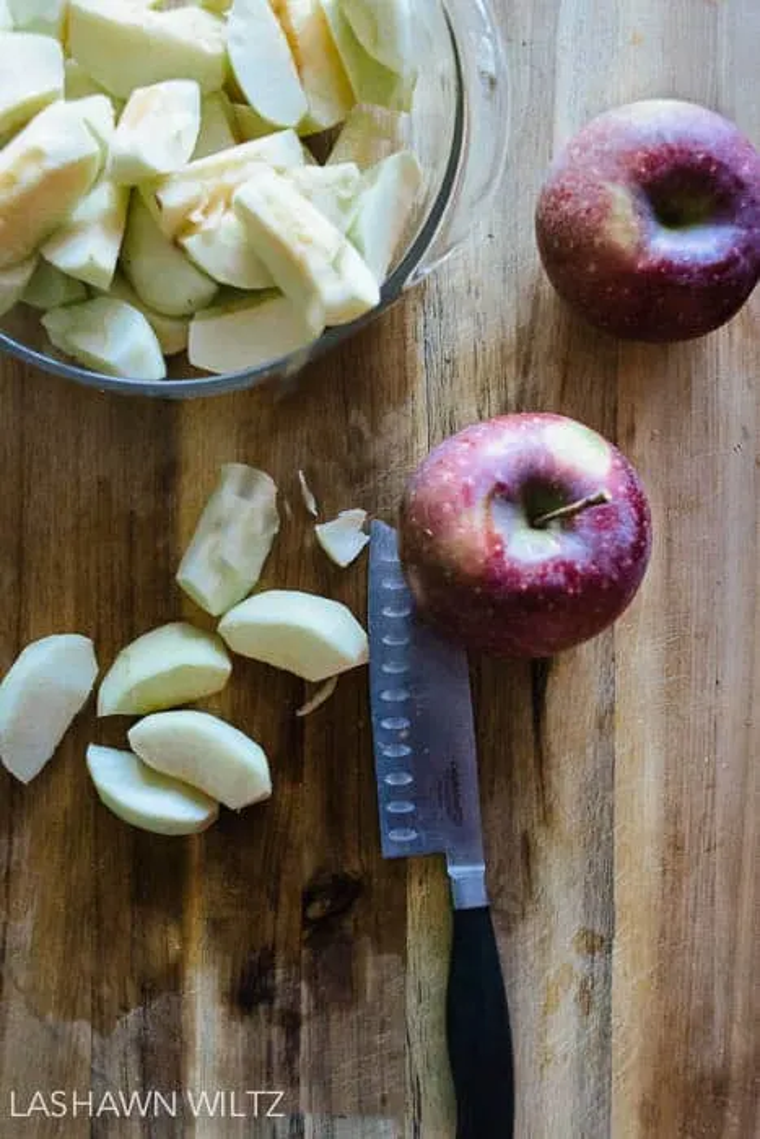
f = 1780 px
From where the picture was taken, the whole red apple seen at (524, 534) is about 60 centimeters away.
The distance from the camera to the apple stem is 58 centimeters.
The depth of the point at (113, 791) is 63 centimeters.
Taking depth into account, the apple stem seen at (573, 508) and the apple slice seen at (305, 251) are 12 centimeters apart.
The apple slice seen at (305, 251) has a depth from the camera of 57 centimeters.
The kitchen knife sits 64 centimeters from the camera.
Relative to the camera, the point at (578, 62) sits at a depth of 66 centimeters.
